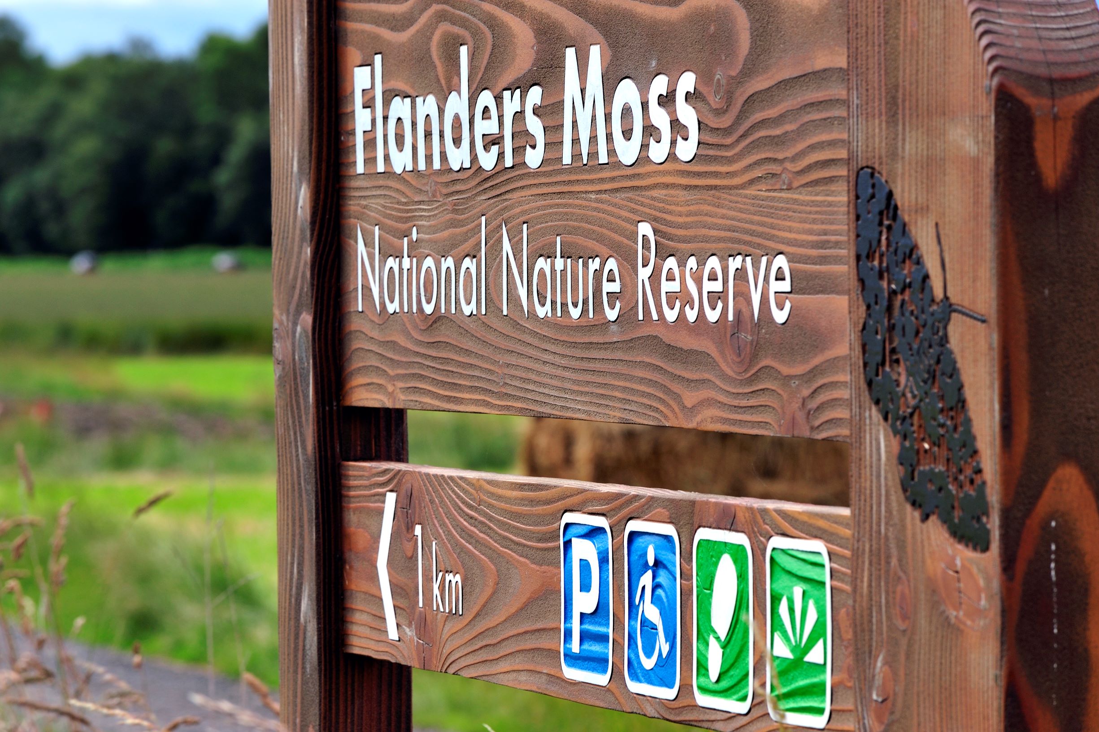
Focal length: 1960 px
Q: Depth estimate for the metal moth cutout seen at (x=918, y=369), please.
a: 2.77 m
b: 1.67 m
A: b
